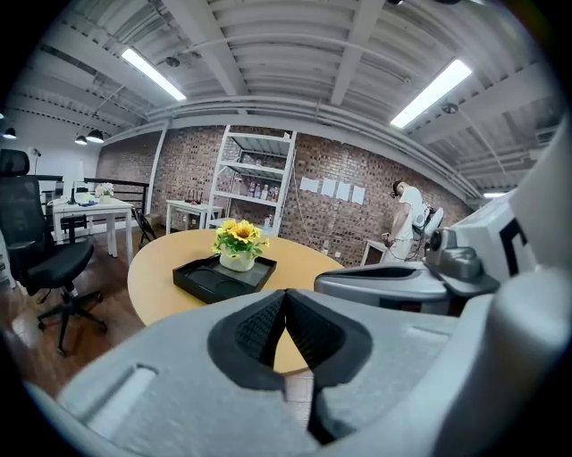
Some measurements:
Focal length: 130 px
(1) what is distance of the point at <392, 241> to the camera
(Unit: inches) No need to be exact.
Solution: It's about 56 in away.
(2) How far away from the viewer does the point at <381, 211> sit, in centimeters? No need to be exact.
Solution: Looks like 228 cm.
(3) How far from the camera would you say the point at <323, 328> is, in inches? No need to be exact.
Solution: The camera is 3 in from the point at <323, 328>.
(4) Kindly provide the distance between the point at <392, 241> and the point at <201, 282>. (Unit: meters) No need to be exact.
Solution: About 1.89 m, straight-line.
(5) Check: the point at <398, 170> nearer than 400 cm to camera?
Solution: Yes.
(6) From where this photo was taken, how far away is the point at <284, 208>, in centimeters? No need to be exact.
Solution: Looks like 235 cm.
